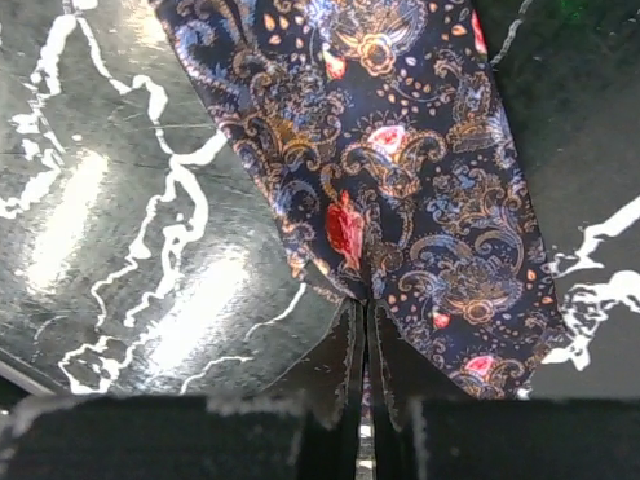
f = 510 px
Input: How far are the gripper fingertips from the patterned fabric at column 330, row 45?
Output: 73 mm
